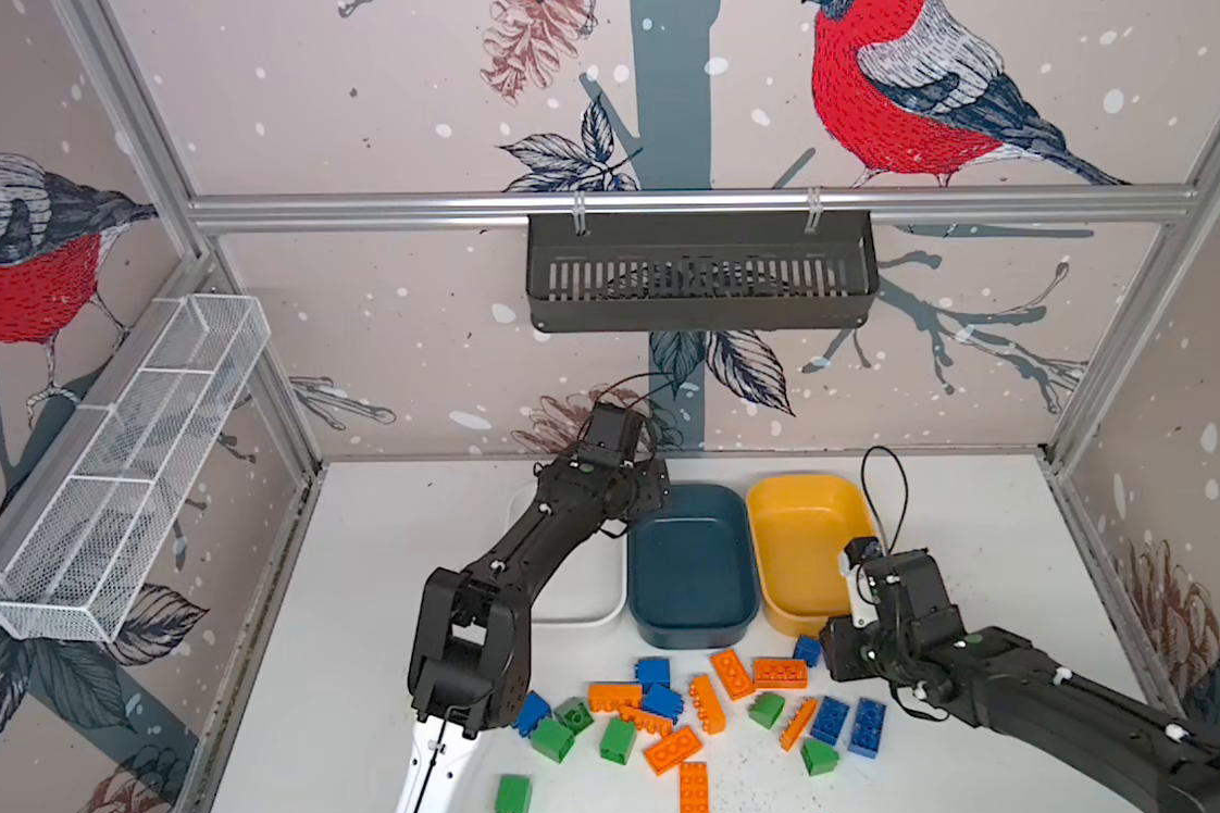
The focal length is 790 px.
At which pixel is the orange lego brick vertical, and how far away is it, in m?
(705, 695), 0.956 m
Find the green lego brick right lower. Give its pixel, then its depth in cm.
(819, 758), 89.7 cm
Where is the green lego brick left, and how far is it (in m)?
(550, 738), 0.917 m
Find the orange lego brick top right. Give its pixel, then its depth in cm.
(769, 672), 97.7 cm
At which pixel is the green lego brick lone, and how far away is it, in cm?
(512, 792), 86.8 cm
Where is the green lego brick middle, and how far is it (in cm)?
(617, 743), 91.7 cm
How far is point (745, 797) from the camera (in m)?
0.891
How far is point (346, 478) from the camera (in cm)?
122.8
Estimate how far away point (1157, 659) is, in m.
1.052
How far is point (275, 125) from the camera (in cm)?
90.0
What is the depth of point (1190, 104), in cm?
87.9
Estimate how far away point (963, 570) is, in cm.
108.7
